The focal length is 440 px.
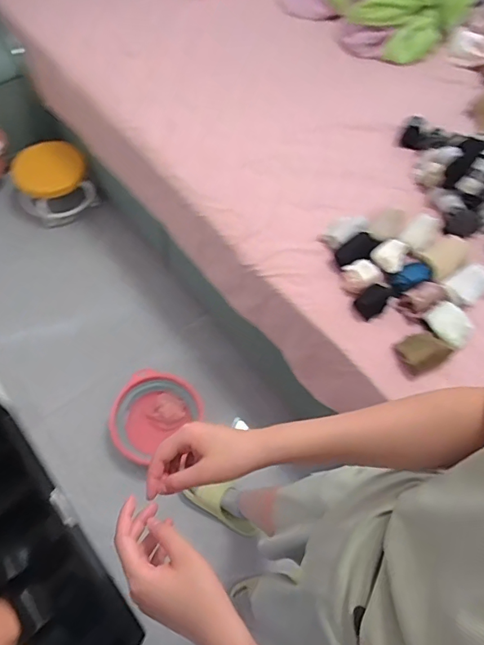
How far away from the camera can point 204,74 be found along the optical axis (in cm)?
136.1

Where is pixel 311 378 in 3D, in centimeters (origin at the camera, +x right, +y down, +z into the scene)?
(16.1, 13.2, 106.3)

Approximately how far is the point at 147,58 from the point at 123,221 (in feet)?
2.080

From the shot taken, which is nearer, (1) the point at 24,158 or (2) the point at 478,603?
(2) the point at 478,603

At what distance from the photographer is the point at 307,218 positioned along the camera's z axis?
3.558 feet

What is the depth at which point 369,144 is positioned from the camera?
118.9 cm

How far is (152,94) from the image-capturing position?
1231 mm

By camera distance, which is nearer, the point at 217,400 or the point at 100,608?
the point at 100,608

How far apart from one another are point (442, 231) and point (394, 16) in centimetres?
74.4

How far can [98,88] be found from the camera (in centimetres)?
126.1

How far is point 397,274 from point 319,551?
25.66 inches

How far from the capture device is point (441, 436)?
39.8 cm

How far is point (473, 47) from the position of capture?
1407 mm

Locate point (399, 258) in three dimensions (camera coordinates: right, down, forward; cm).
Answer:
(33.8, -13.8, 98.8)

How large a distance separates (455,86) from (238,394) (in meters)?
1.188

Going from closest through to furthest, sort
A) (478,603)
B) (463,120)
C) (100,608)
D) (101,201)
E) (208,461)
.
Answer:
(478,603) → (208,461) → (100,608) → (463,120) → (101,201)

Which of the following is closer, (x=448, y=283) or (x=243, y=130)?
(x=448, y=283)

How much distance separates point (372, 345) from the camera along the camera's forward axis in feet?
3.088

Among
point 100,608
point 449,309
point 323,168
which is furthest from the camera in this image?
point 323,168

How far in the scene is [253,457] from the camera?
0.410 m

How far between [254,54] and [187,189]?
24.47 inches

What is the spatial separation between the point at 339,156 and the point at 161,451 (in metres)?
0.979

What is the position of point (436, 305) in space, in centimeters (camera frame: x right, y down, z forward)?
(40.2, -3.5, 95.8)
